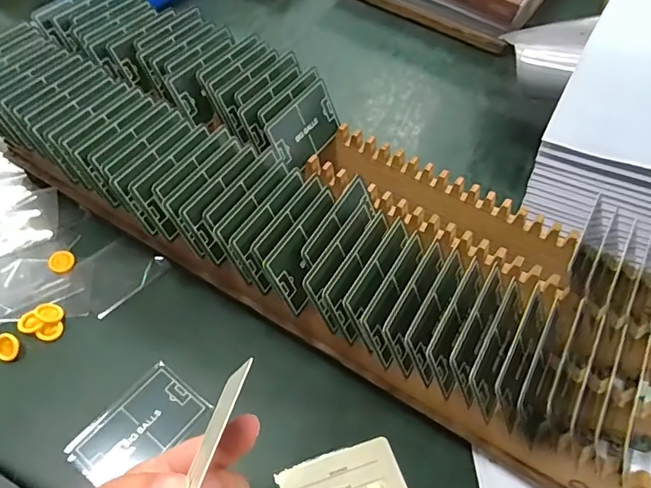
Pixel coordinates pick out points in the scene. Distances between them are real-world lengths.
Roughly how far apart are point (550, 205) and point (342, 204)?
217 mm

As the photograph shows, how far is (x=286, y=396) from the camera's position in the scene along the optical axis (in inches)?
14.30

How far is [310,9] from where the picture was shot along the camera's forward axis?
2.250 ft

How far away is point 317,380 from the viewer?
0.37m

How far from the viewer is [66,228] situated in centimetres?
42.6

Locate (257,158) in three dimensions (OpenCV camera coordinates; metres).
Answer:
(-0.052, -0.063, 0.360)

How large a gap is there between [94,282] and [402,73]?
43.5cm

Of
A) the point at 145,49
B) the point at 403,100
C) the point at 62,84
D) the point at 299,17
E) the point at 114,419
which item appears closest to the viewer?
the point at 114,419

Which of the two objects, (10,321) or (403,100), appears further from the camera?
(403,100)

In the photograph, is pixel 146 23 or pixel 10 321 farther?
pixel 146 23

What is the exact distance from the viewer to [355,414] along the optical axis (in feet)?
1.19

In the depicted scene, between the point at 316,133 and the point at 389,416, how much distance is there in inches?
9.48

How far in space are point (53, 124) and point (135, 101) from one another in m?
0.06

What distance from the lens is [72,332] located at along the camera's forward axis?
0.38 meters

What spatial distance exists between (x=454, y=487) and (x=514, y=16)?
0.55 m

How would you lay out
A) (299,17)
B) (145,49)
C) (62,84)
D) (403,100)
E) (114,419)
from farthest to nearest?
(299,17) → (403,100) → (145,49) → (62,84) → (114,419)

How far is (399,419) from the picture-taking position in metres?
0.36

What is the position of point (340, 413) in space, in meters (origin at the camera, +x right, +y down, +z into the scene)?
(0.011, 0.129, 0.360)

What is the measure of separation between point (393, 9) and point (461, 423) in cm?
55.8

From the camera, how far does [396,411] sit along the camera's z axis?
37.0cm

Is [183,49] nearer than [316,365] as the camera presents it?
No

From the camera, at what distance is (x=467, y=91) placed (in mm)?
602

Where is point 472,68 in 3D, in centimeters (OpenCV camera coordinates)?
(18.5, -22.3, 63.2)
